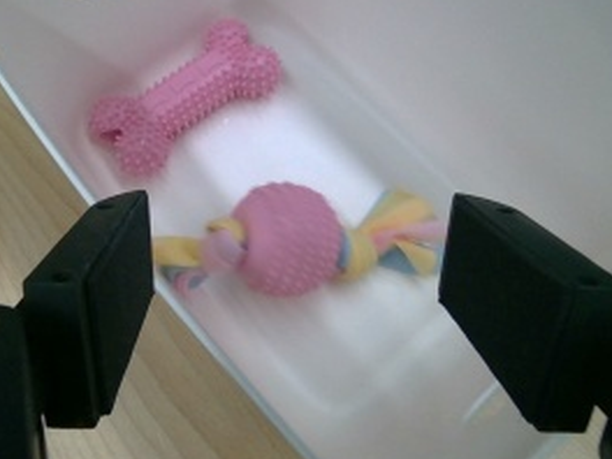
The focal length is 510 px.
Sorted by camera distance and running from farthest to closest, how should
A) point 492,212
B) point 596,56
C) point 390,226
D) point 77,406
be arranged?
point 390,226
point 596,56
point 492,212
point 77,406

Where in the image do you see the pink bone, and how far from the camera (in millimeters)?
(186, 96), 287 millimeters

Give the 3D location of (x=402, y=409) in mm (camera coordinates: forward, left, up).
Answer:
(252, -46, -87)

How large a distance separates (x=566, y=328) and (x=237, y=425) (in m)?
0.216

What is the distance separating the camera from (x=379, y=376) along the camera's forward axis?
0.872 feet

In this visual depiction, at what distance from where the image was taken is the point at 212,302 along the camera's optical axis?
276mm

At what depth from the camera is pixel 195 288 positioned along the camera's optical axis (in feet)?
0.907

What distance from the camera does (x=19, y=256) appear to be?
0.280 metres

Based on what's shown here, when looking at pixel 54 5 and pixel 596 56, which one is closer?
pixel 596 56

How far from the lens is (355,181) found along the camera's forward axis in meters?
0.302

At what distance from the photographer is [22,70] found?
0.226 meters

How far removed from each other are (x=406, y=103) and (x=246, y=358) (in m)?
0.169

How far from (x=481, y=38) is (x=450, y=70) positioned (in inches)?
1.05

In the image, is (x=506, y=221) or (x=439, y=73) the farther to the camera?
(x=439, y=73)

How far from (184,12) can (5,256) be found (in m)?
0.180

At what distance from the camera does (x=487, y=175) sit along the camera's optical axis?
0.277 m

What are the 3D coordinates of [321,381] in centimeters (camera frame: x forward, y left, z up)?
(26.5, -0.7, -7.8)

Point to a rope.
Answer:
(288,239)

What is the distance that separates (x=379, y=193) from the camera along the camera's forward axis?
0.300 metres
